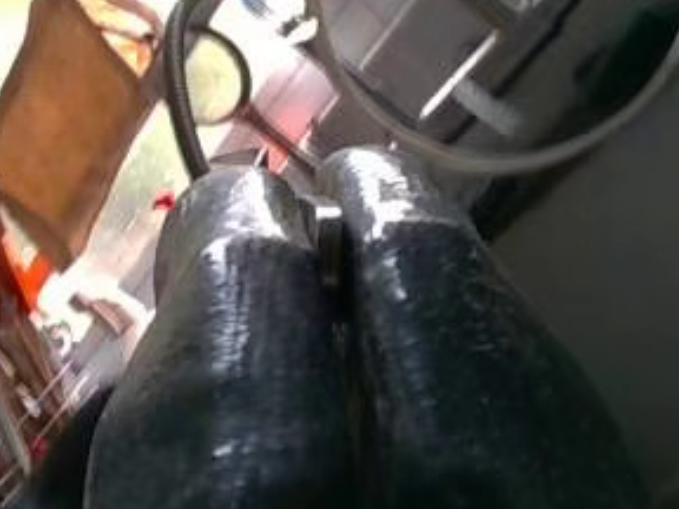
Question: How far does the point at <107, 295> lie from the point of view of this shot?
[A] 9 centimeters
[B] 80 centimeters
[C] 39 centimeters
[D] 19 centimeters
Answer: B

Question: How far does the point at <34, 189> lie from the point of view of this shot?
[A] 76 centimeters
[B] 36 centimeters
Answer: A

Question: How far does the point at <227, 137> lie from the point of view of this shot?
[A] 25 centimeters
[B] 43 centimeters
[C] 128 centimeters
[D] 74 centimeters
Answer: D

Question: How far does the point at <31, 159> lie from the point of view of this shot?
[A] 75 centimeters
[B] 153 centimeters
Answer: A

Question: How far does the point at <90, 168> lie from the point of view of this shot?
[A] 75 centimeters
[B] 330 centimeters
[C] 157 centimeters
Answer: A

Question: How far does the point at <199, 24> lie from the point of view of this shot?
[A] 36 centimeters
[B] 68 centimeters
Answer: B

